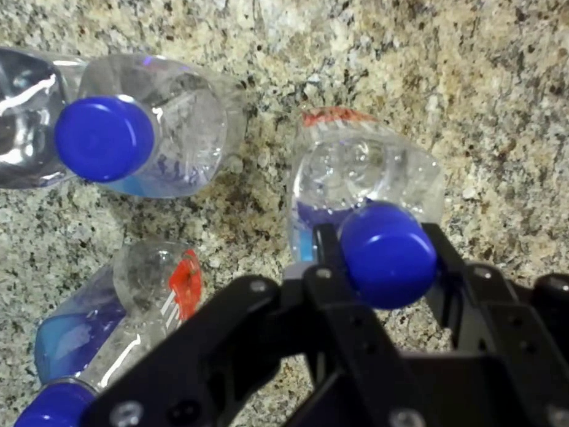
A string stretched from the surface at (297, 123) to the surface at (488, 149) would measure 14 cm.
The distance between the lens and the surface at (255, 288) is 12 cm.
The photo places the surface at (297, 123) at a depth of 33 cm.
The camera sees the surface at (488, 149) at a depth of 33 cm.
